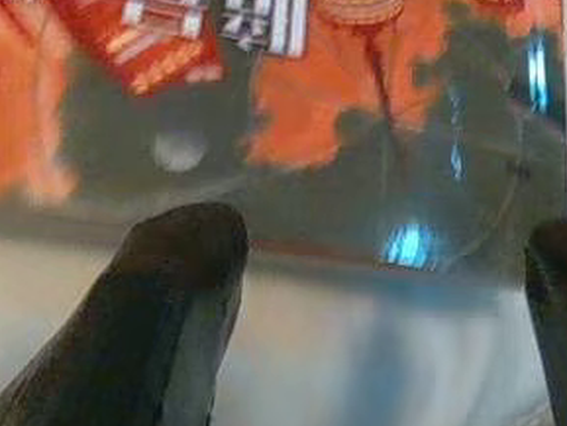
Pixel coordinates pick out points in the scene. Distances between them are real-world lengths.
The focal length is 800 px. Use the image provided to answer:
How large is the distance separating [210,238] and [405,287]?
63 mm

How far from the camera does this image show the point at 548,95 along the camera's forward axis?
0.519 ft

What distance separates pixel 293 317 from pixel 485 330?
46 millimetres

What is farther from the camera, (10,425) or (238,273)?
(238,273)

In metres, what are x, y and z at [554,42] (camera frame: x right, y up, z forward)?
(0.056, 0.035, 0.160)

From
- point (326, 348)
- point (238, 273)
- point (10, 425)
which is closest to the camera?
point (10, 425)

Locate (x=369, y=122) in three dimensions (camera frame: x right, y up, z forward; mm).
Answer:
(16, 17, 147)

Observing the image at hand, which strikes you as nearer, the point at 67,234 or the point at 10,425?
the point at 10,425

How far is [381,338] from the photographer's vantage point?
0.517 ft

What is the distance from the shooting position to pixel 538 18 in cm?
16.0

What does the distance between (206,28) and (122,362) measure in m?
0.085

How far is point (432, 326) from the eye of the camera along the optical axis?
0.535 feet

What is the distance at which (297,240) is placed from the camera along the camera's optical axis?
0.141m

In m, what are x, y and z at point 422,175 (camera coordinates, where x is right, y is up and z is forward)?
(0.026, 0.007, 0.149)

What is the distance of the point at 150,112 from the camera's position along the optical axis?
0.136 m

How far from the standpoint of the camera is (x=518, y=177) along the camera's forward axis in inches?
6.06

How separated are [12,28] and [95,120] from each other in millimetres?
20

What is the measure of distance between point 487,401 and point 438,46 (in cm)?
7.8

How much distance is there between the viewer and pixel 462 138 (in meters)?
0.152

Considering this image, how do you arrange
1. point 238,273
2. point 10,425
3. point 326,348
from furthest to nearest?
point 326,348 > point 238,273 > point 10,425

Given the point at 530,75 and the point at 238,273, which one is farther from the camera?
the point at 530,75

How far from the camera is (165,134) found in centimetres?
13.6

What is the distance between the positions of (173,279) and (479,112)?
0.091 m
